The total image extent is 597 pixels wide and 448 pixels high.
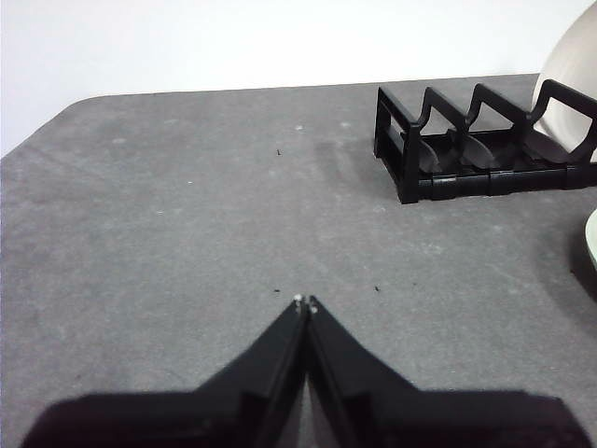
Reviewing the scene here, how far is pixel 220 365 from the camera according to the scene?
0.256 meters

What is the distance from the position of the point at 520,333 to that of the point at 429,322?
2.16 inches

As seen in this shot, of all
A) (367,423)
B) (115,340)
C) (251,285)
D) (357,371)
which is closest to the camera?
(367,423)

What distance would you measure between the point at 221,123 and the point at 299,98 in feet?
0.498

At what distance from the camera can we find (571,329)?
0.270 m

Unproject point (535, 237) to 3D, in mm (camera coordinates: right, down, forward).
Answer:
(190, 11, 352)

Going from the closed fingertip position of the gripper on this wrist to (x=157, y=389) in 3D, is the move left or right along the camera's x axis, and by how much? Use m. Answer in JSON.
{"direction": "left", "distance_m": 0.085}

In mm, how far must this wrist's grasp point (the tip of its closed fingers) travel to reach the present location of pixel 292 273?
191

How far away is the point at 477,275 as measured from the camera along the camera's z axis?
314 millimetres

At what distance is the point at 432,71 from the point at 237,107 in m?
0.350

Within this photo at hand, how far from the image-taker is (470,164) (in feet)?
1.401

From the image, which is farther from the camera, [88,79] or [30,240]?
[88,79]

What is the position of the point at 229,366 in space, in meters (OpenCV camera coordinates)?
(-0.016, 0.029, 0.088)

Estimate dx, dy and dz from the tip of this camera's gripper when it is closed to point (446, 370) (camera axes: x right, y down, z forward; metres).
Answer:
(0.082, 0.058, 0.115)

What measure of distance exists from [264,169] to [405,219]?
17.2cm

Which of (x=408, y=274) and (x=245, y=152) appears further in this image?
(x=245, y=152)

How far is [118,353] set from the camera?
266mm

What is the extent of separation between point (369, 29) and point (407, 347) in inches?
23.16

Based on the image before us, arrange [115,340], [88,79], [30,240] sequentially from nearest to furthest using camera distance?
[115,340], [30,240], [88,79]

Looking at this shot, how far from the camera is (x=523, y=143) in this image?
470 mm

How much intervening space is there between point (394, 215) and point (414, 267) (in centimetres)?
7.4

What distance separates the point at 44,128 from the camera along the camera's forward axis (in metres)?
0.604

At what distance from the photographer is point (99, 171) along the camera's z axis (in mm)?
478

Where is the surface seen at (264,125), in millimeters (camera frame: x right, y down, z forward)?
(-57, -137, 584)

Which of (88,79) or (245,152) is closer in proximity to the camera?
(245,152)

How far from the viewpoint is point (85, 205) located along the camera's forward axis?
0.417 m

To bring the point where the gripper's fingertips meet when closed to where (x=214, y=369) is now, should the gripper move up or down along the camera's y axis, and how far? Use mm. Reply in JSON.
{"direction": "down", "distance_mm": 60}
